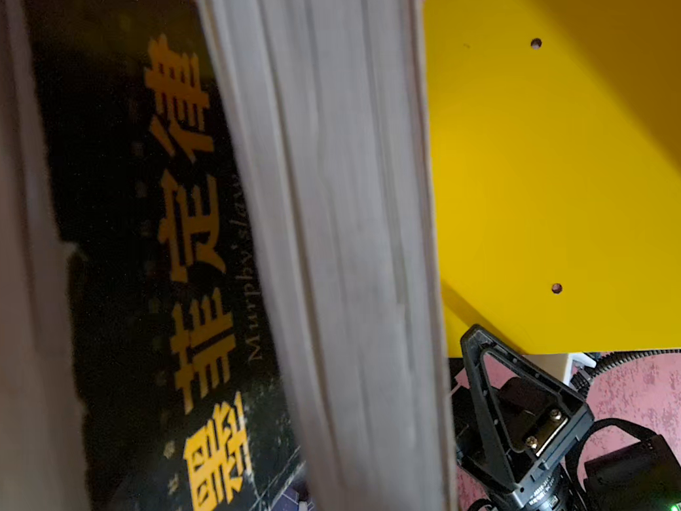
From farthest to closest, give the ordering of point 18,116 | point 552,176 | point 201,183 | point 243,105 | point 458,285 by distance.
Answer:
point 458,285
point 552,176
point 201,183
point 18,116
point 243,105

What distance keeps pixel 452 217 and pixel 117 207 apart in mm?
196

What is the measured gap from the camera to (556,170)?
0.769 ft

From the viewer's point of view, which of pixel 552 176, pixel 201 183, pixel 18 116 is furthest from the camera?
pixel 552 176

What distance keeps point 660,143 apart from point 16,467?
0.906 feet

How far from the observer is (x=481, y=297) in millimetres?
255

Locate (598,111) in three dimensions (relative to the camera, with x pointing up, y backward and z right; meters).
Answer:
(0.073, -0.224, 0.141)

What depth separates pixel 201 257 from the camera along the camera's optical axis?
126 mm

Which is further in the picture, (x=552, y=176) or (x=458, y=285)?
(x=458, y=285)

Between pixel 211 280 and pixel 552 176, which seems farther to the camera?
pixel 552 176

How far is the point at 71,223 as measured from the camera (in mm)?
86

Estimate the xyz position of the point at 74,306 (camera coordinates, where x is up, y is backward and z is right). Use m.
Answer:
(-0.008, -0.086, -0.047)

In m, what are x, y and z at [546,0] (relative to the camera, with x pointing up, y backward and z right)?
(0.130, -0.229, 0.113)

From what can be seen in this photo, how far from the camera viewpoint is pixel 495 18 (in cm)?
23.9

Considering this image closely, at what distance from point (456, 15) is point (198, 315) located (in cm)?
21.6

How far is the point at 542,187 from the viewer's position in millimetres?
238

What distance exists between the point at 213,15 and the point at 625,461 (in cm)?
35.6

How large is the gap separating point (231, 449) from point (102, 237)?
7.1 centimetres

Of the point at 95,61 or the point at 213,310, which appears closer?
the point at 95,61

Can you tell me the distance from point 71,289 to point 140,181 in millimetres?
29

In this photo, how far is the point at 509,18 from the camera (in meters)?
0.24

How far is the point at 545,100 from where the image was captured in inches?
9.20

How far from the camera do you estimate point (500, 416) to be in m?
0.24
